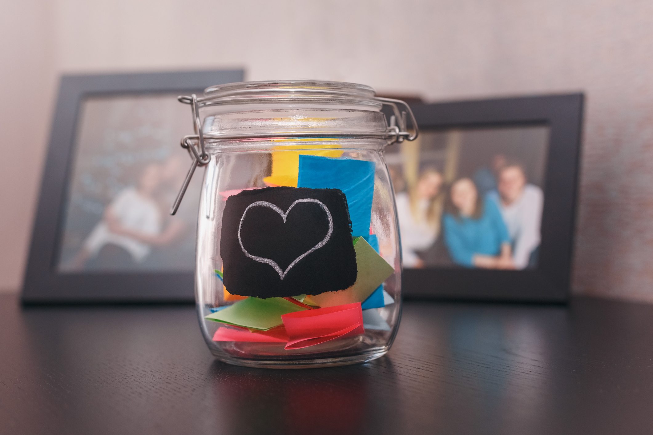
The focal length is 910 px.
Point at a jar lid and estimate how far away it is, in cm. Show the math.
Pixel: (287, 101)
Opposite edges: (195, 123), (408, 105)
Size in pixels = sqrt((408 - 195)**2 + (123 - 105)**2) = 214 px
Physical size ~ 10.5 cm
Distance = focal length * physical size / size in pixels = 910 * 10.5 / 214 = 44.6 cm
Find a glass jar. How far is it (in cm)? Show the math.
Pixel: (296, 223)
Opposite edges: (290, 82), (304, 366)
Size in pixels = sqrt((304 - 290)**2 + (366 - 82)**2) = 284 px
Physical size ~ 13.8 cm
Distance = focal length * physical size / size in pixels = 910 * 13.8 / 284 = 44.2 cm
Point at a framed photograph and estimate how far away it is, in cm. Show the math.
Pixel: (118, 191)
Opposite edges: (93, 301), (143, 73)
Size in pixels = sqrt((143 - 93)**2 + (301 - 73)**2) = 233 px
Physical size ~ 18.4 cm
Distance = focal length * physical size / size in pixels = 910 * 18.4 / 233 = 71.9 cm
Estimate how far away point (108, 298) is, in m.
0.681
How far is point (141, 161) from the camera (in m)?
0.732
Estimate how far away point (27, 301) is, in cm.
68.6
